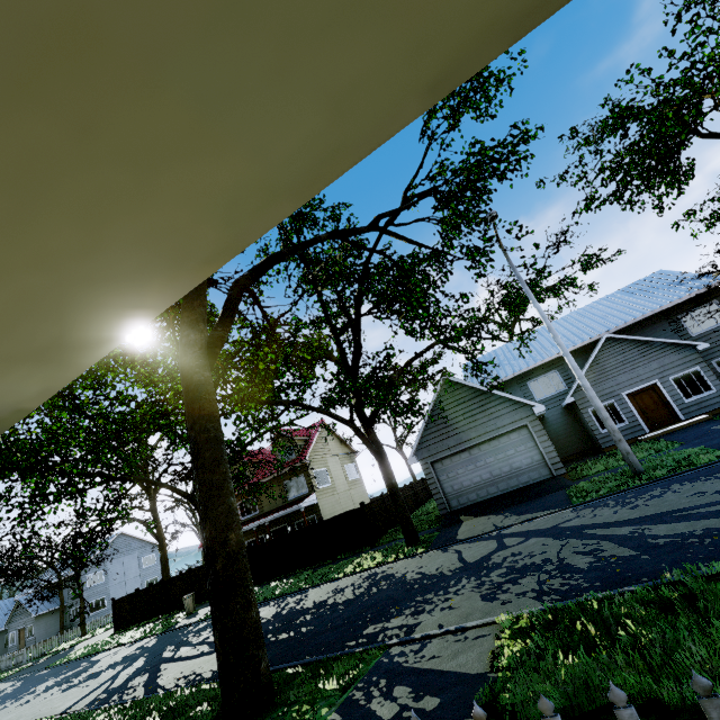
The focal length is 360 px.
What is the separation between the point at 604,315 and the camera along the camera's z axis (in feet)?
79.7

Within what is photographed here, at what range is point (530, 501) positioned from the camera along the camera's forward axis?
1455 cm

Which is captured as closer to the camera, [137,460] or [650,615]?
[650,615]

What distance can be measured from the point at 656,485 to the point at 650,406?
35.2 feet

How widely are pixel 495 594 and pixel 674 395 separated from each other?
17.7 m

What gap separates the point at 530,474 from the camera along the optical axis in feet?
53.3

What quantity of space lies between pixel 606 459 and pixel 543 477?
3.14 meters

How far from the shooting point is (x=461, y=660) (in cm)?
504

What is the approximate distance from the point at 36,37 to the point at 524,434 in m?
18.4

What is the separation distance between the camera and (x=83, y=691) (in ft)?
40.3

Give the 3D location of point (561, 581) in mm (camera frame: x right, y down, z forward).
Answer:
(3642, 3987, 6492)

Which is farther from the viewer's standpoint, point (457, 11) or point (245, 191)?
point (245, 191)

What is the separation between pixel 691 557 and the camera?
5.58m

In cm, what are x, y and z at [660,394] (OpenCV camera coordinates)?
(1553, 177, 1858)

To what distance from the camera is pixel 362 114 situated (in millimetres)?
933

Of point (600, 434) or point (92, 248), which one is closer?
point (92, 248)

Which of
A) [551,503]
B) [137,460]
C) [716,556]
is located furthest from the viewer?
[551,503]

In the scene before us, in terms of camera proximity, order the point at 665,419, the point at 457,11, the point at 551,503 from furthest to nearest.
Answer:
the point at 665,419 → the point at 551,503 → the point at 457,11

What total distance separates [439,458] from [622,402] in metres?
10.4

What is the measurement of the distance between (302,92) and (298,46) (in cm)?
9

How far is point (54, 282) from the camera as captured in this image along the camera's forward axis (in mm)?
1069

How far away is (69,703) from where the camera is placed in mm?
11398

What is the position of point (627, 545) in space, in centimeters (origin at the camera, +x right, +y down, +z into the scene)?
(516, 357, 695)
